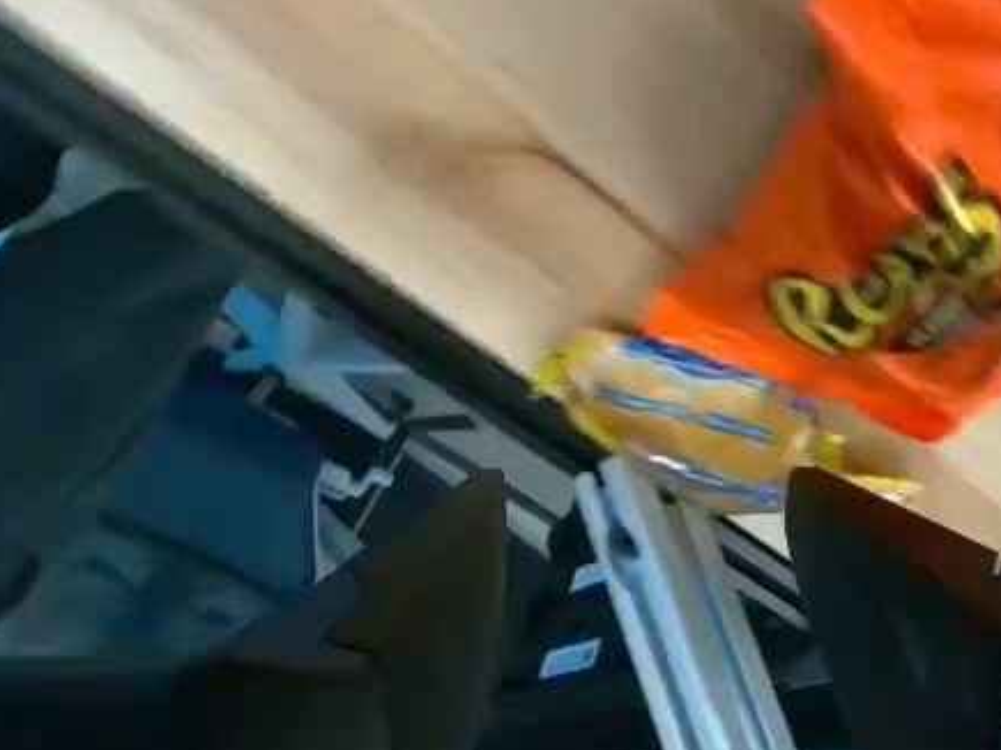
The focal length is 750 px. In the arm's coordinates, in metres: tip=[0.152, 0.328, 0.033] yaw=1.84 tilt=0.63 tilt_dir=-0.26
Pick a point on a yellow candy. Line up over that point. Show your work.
Yellow candy: pixel (703, 419)
Where the gripper would land: (714, 361)
Gap right in the image: about -0.001 m
Gap up in the image: about -0.013 m
Image right, in the arm's axes = (cos(yaw), sin(yaw)) = (cos(1.84), sin(1.84)) = (-0.266, 0.964)
Image up, in the arm's axes = (-sin(yaw), cos(yaw)) = (-0.964, -0.266)
Move = gap right * image right + gap up * image up = -0.001 * (-0.266, 0.964) + (-0.013) * (-0.964, -0.266) = (0.013, 0.002) m
New position = tip + move = (0.152, 0.328) + (0.013, 0.002) = (0.165, 0.330) m
Distance to move = sqrt(0.013^2 + 0.002^2) = 0.013 m
Already lined up (within 0.02 m)? 0.013 < 0.02, so yes
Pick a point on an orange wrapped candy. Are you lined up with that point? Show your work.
Orange wrapped candy: pixel (990, 212)
Where the gripper would land: (714, 361)
Gap right in the image: about 0.026 m
Gap up in the image: about 0.047 m
Image right, in the arm's axes = (cos(yaw), sin(yaw)) = (cos(1.84), sin(1.84)) = (-0.266, 0.964)
Image up, in the arm's axes = (-sin(yaw), cos(yaw)) = (-0.964, -0.266)
Move = gap right * image right + gap up * image up = 0.026 * (-0.266, 0.964) + 0.047 * (-0.964, -0.266) = (-0.052, 0.013) m
New position = tip + move = (0.152, 0.328) + (-0.052, 0.013) = (0.100, 0.341) m
Distance to move = sqrt((-0.052)^2 + 0.013^2) = 0.054 m
Lined up (within 0.02 m)? 0.054 >= 0.02, so no
